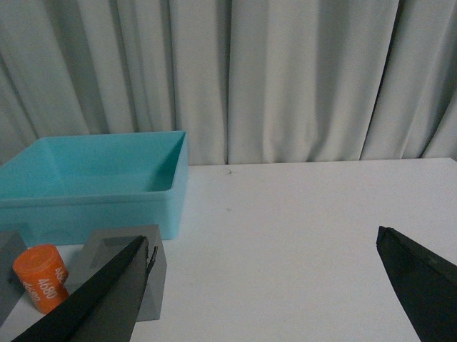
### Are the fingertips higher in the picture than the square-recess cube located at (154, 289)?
yep

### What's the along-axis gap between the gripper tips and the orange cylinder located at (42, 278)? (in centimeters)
14.8 centimeters

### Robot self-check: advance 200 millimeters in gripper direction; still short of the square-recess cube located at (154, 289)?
nope

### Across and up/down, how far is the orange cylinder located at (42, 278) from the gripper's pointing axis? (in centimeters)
left: 22.8 centimeters / down: 20.3 centimeters

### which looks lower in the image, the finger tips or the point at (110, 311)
the point at (110, 311)

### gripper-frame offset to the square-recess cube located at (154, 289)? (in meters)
left: 0.097 meters / down: 0.219 meters / forward: 0.148 meters

